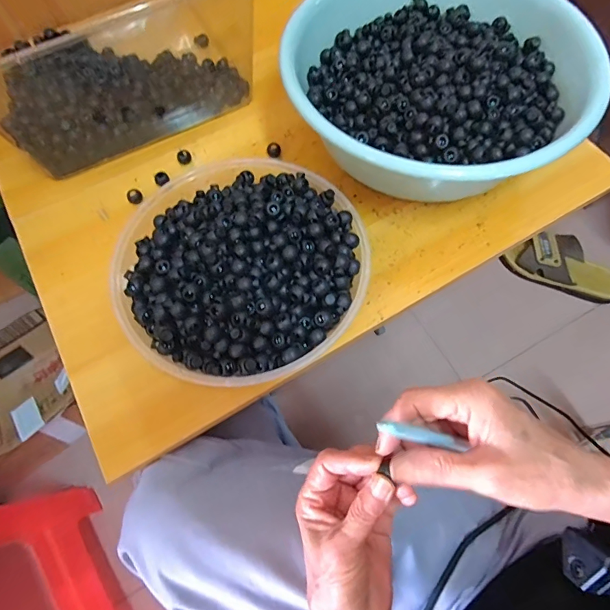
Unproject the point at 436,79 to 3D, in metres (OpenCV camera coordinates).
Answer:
(0.129, -0.221, 0.408)

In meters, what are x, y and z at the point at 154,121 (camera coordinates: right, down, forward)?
(-0.170, -0.207, 0.472)

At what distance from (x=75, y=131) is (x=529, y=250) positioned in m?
0.880

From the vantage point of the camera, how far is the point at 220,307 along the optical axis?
13.56 inches

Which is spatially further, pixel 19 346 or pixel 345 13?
pixel 19 346

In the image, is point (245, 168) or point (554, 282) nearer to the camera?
point (245, 168)

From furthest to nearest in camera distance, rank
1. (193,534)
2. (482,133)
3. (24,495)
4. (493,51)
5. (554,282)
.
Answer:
(554,282) > (24,495) > (493,51) > (482,133) > (193,534)

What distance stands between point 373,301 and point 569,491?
8.52 inches

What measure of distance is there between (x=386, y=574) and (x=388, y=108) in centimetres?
39.5

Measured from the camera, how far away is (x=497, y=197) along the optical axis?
17.25 inches

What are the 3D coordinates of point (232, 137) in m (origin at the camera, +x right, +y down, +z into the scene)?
(-0.085, -0.197, 0.491)

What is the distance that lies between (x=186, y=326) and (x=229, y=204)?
12.5 cm

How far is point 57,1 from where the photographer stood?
59.1 cm

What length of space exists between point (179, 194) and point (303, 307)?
0.179m

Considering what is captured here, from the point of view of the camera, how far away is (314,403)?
843 millimetres

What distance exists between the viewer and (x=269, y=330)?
1.147 feet

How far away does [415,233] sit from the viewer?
426 mm

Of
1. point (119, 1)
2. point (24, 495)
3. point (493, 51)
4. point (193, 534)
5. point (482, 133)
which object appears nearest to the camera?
point (193, 534)

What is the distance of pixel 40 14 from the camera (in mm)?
587

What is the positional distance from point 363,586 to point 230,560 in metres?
0.115

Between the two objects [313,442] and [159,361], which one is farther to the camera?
[313,442]

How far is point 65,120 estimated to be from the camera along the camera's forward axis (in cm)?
43.2

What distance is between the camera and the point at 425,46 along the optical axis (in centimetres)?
43.0
